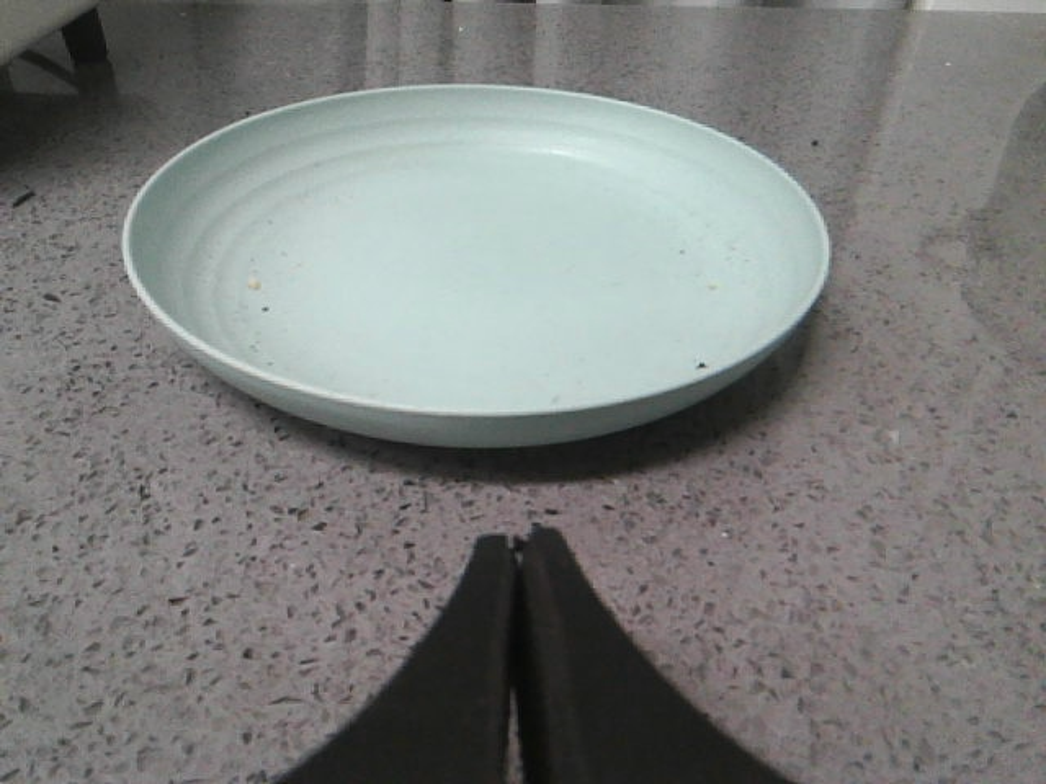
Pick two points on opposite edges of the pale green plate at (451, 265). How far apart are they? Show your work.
True span ≈ 18.2 cm
Edges: (126, 265), (827, 265)
Apparent span = 827 − 126 = 701 px
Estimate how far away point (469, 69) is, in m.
0.423
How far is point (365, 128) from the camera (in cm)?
30.5
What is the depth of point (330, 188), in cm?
29.1
